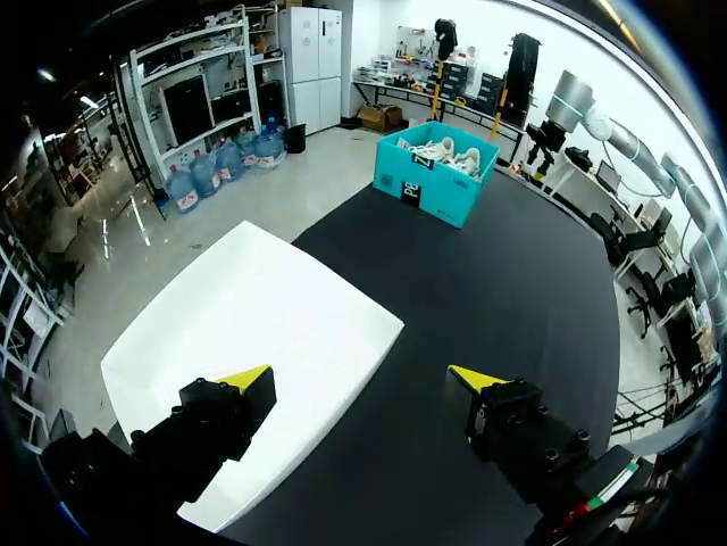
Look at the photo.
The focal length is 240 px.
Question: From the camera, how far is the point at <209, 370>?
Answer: 220 millimeters

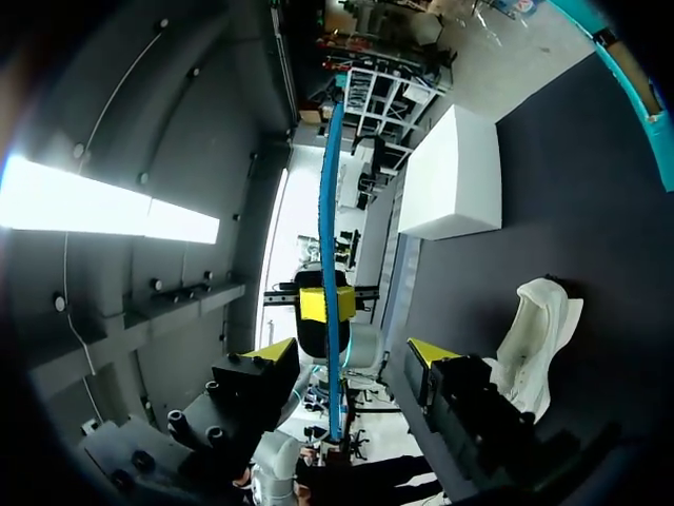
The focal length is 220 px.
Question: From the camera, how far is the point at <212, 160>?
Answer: 2870 millimeters

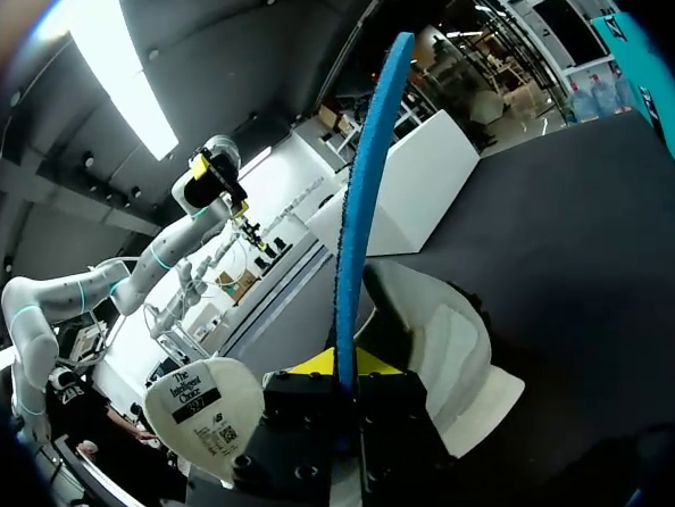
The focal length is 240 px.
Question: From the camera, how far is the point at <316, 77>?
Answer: 3467 millimeters

